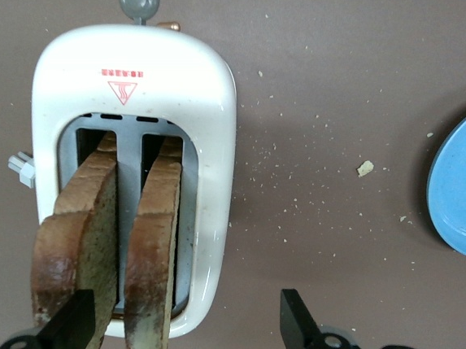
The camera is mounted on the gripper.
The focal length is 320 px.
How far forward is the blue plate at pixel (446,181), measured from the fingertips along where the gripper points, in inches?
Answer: 7.2 in
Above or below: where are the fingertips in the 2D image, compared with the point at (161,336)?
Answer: above
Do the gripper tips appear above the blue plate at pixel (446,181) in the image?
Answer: no
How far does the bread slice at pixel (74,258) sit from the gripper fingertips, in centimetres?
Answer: 6.1 cm
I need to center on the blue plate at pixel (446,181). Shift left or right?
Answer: right
